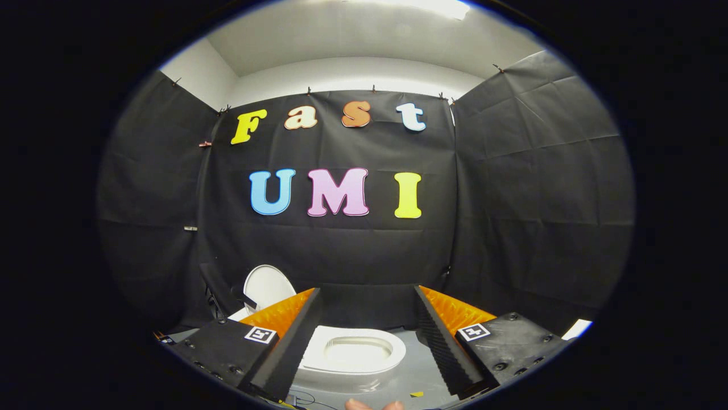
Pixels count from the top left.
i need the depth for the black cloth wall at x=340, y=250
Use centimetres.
106.0 centimetres
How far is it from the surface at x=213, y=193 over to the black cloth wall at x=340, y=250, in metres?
1.100 metres
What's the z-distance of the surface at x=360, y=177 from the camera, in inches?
42.5 inches
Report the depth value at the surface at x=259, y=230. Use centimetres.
103.1 centimetres
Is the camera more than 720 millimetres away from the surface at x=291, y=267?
yes
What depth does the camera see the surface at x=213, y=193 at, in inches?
39.6 inches
